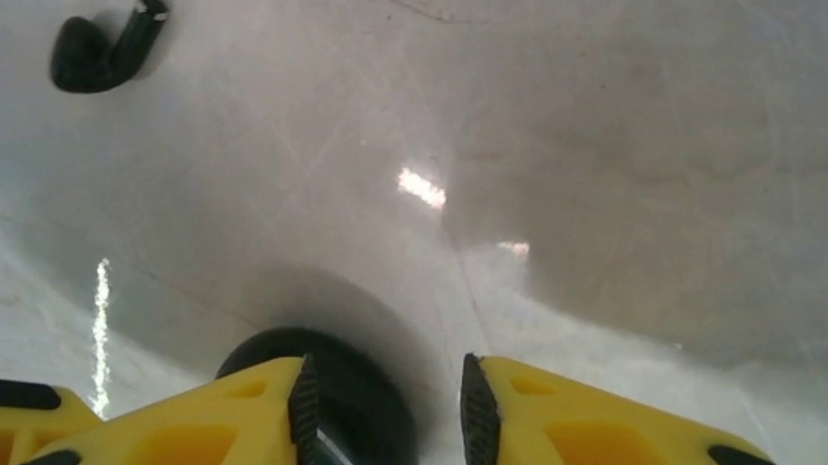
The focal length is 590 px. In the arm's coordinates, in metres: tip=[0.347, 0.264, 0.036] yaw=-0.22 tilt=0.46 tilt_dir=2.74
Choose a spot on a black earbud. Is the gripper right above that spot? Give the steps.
Black earbud: at (87, 65)
Going straight down, the gripper lands at: (442, 306)
Offset right in the picture ≈ -0.076 m
Offset up in the picture ≈ 0.042 m
Picture right, in the arm's axes = (cos(yaw), sin(yaw)) = (cos(-0.22), sin(-0.22)) = (0.976, -0.218)
Picture up, in the arm's axes = (-sin(yaw), cos(yaw)) = (0.218, 0.976)
Move = offset right × picture right + offset up × picture up = -0.076 × (0.976, -0.218) + 0.042 × (0.218, 0.976) = (-0.065, 0.058) m
Goal = tip + move = (0.347, 0.264) + (-0.065, 0.058) = (0.282, 0.322) m
Distance to move = √((-0.065)² + 0.058²) = 0.087 m
Lined up (within 0.02 m)? 0.087 ≥ 0.02, so no
